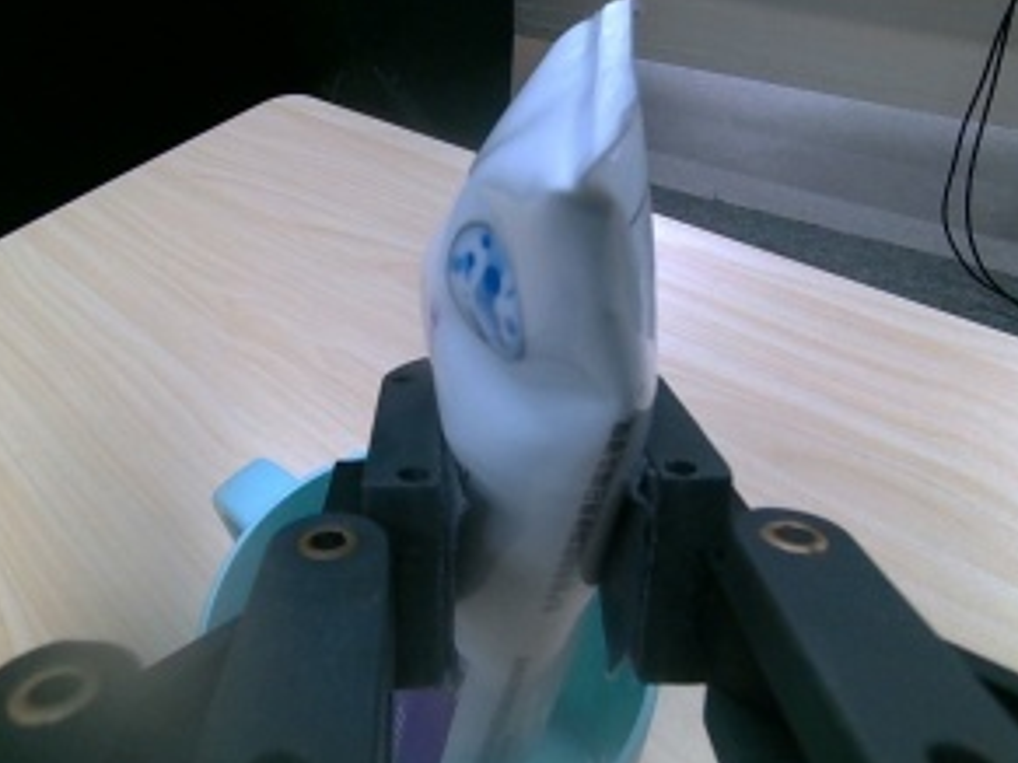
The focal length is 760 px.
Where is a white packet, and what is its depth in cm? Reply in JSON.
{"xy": [536, 264], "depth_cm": 6.9}
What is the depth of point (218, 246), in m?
0.429
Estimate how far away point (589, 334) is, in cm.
7.1
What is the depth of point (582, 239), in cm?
6.7
